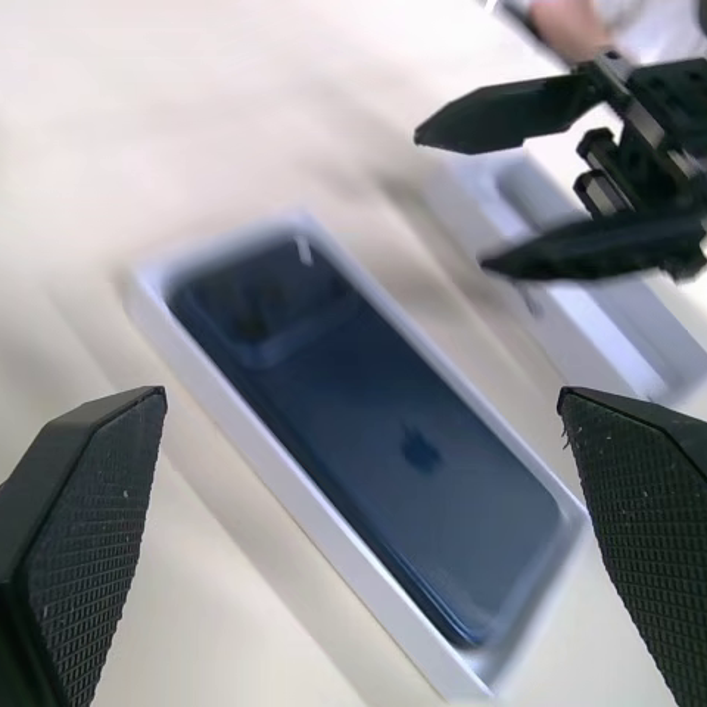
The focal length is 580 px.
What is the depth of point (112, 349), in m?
0.195
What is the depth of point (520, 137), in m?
0.254
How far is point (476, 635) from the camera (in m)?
0.171
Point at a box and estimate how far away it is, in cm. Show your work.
Position in the image: (283, 477)
Edges: (210, 240), (536, 631)
Span in the image = sqrt((536 - 210)**2 + (631 - 240)**2) = 509 px
Physical span ~ 17.6 cm
Depth = focal length * physical span / span in the image = 580 * 17.6 / 509 = 20.1 cm
